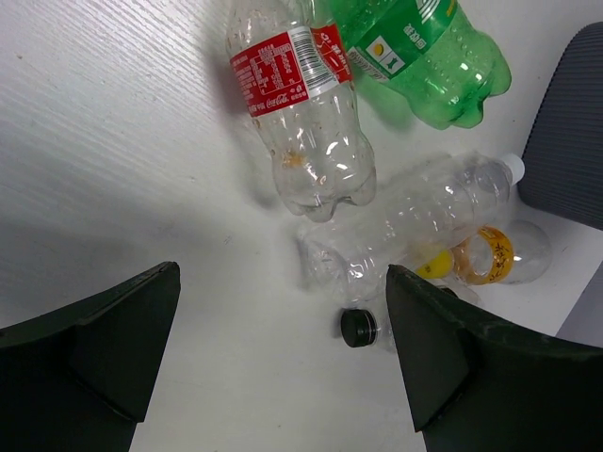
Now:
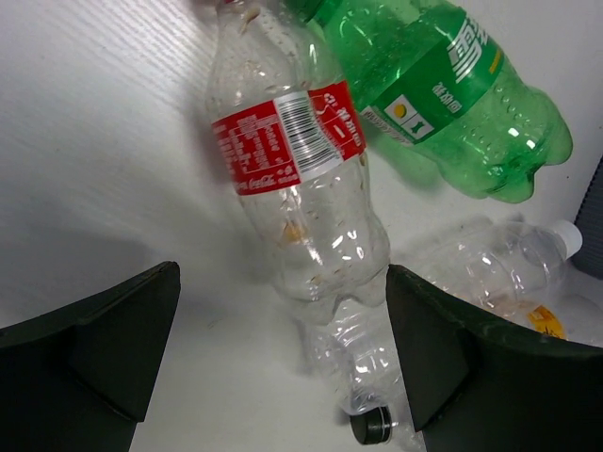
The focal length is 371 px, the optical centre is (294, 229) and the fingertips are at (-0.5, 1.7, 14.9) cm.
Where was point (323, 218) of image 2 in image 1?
[325, 128]
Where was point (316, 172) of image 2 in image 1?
[319, 90]
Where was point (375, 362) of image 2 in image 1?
[366, 261]
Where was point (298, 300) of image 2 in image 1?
[304, 206]
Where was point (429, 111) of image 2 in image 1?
[401, 48]
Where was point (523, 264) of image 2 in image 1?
[479, 190]
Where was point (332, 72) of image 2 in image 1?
[324, 16]
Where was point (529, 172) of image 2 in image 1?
[479, 101]
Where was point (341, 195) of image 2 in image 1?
[338, 110]
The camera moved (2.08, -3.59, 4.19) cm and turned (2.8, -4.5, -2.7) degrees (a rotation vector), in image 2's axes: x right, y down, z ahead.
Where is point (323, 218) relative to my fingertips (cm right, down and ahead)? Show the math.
In image 1: (325, 128)
Lens distortion: small
With the camera's turn undone = (325, 128) rotated by (-2.8, 4.5, 2.7) degrees = (358, 149)
Parallax in y = 149 - 218 = -69 px
Pixels from centre = 149 - 229 = -80 px
Depth = (focal length * move down - pixels from centre * move ahead) / parallax = (371 * (-3.59) - (-80) * 4.19) / (-69) = (-1331.89 - (-335.2)) / (-69) = -996.69 / (-69) = 14.4 cm
Right of the camera = (x - centre x) * depth / focal length = (323 - 294) * 14.4 / 371 = 1.1 cm
Down from the camera = (y - centre y) * depth / focal length = (218 - 229) * 14.4 / 371 = -0.4 cm
From the fingertips = (right, down, depth) - fingertips = (1.1, -0.4, 14.4) - (-0.5, 1.7, 14.9) = (1.6, -2.1, -0.5) cm
Between the fingers? maybe
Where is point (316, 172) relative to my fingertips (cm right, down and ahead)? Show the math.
In image 1: (319, 90)
Lens distortion: small
With the camera's turn undone = (319, 90) rotated by (-2.8, 4.5, 2.7) degrees = (354, 111)
Parallax in y = 111 - 172 = -61 px
Pixels from centre = 111 - 229 = -118 px
Depth = (focal length * move down - pixels from centre * move ahead) / parallax = (371 * (-3.59) - (-118) * 4.19) / (-61) = (-1331.89 - (-494.42)) / (-61) = -837.47 / (-61) = 13.7 cm
Right of the camera = (x - centre x) * depth / focal length = (316 - 294) * 13.7 / 371 = 0.8 cm
Down from the camera = (y - centre y) * depth / focal length = (172 - 229) * 13.7 / 371 = -2.1 cm
From the fingertips = (right, down, depth) - fingertips = (0.8, -2.1, 13.7) - (-0.5, 1.7, 14.9) = (1.3, -3.8, -1.2) cm
Between the fingers? no
